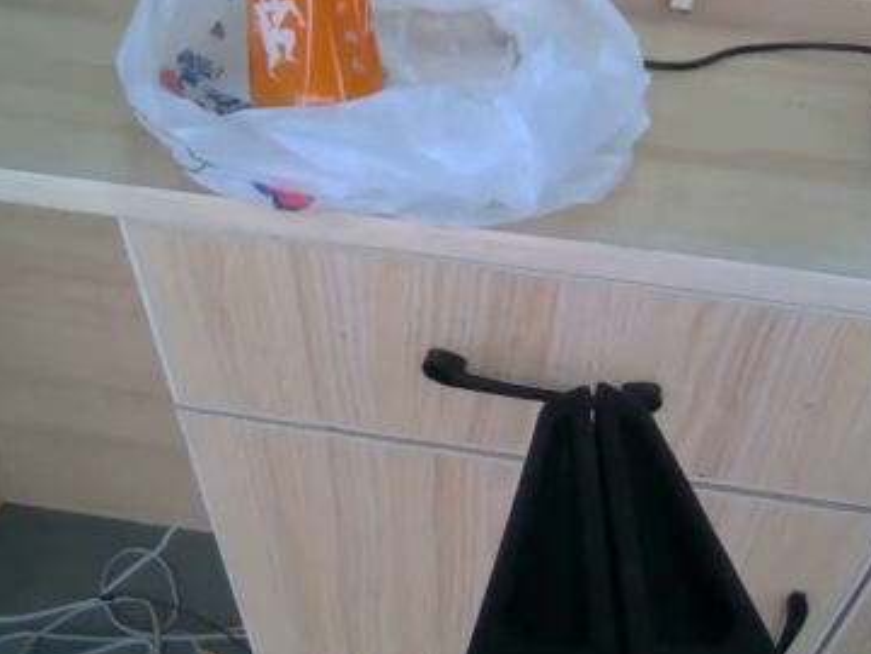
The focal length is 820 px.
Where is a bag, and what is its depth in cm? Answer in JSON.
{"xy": [492, 139], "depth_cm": 31.8}
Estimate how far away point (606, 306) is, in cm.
41.0
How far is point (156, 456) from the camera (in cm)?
127.1
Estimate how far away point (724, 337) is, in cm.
41.4
